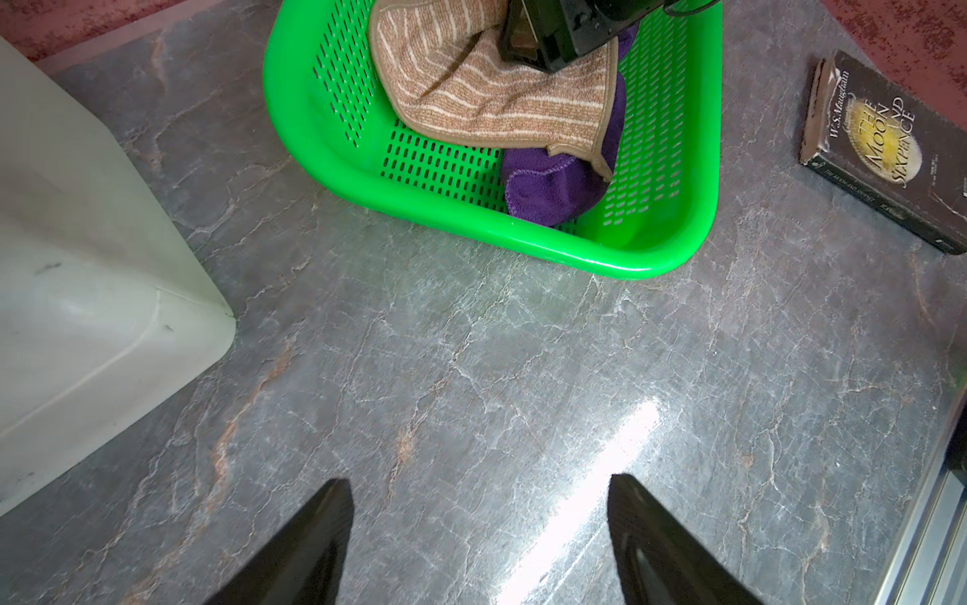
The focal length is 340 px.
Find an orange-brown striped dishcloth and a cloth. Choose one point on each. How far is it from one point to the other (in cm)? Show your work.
Orange-brown striped dishcloth: at (471, 99), depth ≈ 28.3 cm
Cloth: at (555, 187), depth ≈ 28.3 cm
Difference across the image ≈ 9.9 cm
Depth difference = 28.3 − 28.3 = 0.0 cm
Straight-line distance = √(difference across the image² + depth difference²) = √(9.9² + 0.0²) = 9.9 cm
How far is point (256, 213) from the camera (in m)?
0.25
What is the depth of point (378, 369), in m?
0.24
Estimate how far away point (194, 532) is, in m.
0.20
